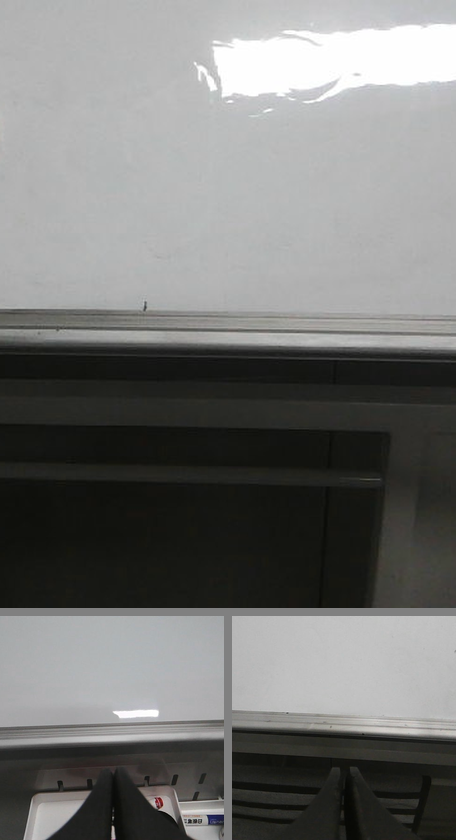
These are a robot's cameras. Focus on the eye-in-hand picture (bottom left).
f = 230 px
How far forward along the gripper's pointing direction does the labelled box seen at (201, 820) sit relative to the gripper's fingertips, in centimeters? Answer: 17.0 centimeters
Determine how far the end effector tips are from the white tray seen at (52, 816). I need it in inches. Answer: 9.1 inches
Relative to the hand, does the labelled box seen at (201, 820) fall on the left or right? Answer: right
